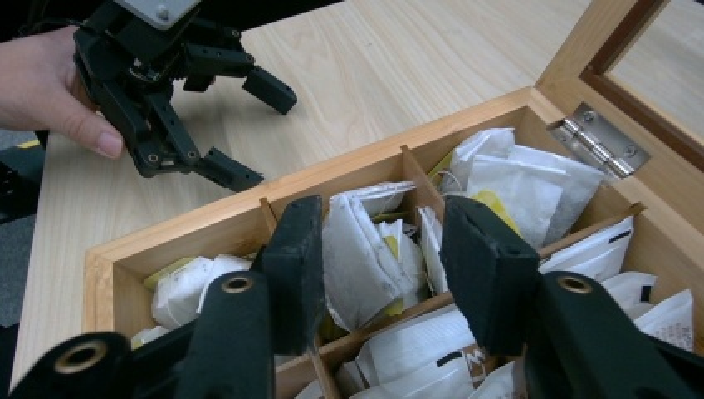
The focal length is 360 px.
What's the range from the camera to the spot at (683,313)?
13.3 cm
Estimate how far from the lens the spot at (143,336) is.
14.3 cm
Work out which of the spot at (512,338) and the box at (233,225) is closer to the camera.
the spot at (512,338)
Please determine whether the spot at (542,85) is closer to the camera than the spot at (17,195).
yes
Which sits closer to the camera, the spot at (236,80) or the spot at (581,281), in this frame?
the spot at (581,281)
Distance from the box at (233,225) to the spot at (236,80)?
21.4 cm
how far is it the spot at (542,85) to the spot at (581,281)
14.9 cm
